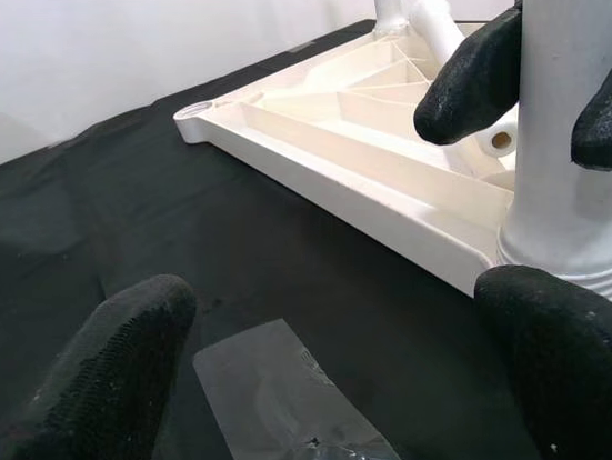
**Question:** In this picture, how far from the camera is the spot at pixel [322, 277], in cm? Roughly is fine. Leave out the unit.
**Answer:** 27

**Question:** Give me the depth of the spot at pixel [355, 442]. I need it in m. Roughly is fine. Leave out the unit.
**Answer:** 0.18

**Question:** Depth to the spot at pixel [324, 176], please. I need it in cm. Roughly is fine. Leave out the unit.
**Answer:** 32

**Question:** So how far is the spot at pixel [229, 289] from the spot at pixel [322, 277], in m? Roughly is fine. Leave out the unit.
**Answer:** 0.06

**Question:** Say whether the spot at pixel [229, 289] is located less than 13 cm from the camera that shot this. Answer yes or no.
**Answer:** no

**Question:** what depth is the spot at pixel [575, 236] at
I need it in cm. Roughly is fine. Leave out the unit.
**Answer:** 15

